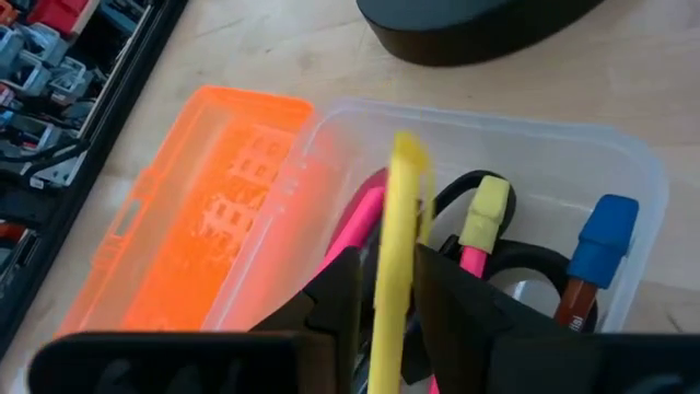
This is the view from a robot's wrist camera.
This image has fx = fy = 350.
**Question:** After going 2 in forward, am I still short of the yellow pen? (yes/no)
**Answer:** no

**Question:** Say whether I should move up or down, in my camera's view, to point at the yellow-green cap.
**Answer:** up

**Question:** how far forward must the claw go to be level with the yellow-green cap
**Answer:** approx. 0.5 in

